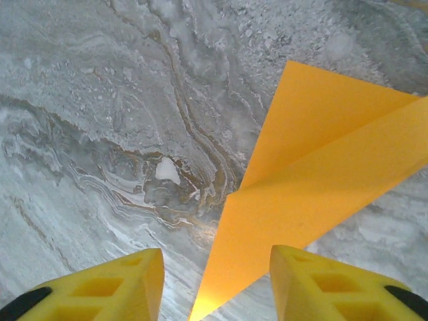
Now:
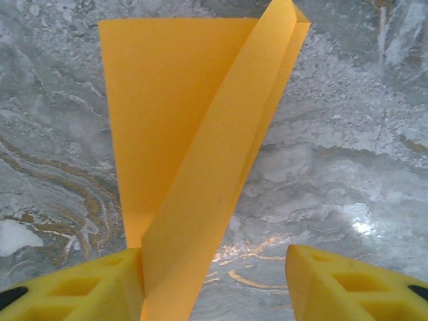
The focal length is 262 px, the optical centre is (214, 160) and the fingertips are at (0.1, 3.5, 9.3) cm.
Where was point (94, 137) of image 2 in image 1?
[244, 133]
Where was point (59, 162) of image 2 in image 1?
[213, 138]
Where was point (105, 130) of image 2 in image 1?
[254, 132]
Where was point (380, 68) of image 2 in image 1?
out of view
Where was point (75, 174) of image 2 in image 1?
[219, 151]
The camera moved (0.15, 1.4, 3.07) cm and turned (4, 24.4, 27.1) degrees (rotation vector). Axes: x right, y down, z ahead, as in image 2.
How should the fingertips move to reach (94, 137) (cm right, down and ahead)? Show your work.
Same point in image 1: (244, 133)
Lens distortion: small
Without the rotation = (244, 133) rotated by (-4, -24.4, -27.1) degrees = (122, 166)
Shift in y = 166 − 137 = 29 px
Pixels from centre = 166 − 160 = 6 px
Depth = (focal length × move down − pixels from centre × move ahead) / shift = (262 × 1.4 − 6 × 3.07) / 29 = (366.8 − 18.42) / 29 = 348.38 / 29 = 12.0 cm
Right of the camera = (x − centre x) × depth / focal length = (94 − 214) × 12.0 / 262 = -5.5 cm
Down from the camera = (y − centre y) × depth / focal length = (137 − 160) × 12.0 / 262 = -1.1 cm
From the fingertips = (right, down, depth) − fingertips = (-5.5, -1.1, 12.0) − (0.1, 3.5, 9.3) = (-5.6, -4.6, 2.7) cm
Is that point where the fingertips would close? no
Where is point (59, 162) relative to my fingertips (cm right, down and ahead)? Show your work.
Same point in image 1: (213, 138)
Lens distortion: small
Without the rotation = (213, 138) rotated by (-4, -24.4, -27.1) degrees = (92, 186)
Shift in x = 92 − 59 = 33 px
Pixels from centre = 92 − 214 = -122 px
Depth = (focal length × move right − pixels from centre × move ahead) / shift = (262 × 0.15 − (-122) × 3.07) / 33 = (39.3 − (-374.54)) / 33 = 413.84 / 33 = 12.5 cm
Right of the camera = (x − centre x) × depth / focal length = (59 − 214) × 12.5 / 262 = -7.4 cm
Down from the camera = (y − centre y) × depth / focal length = (162 − 160) × 12.5 / 262 = 0.1 cm
From the fingertips = (right, down, depth) − fingertips = (-7.4, 0.1, 12.5) − (0.1, 3.5, 9.3) = (-7.5, -3.4, 3.2) cm
Is that point where the fingertips would close? no
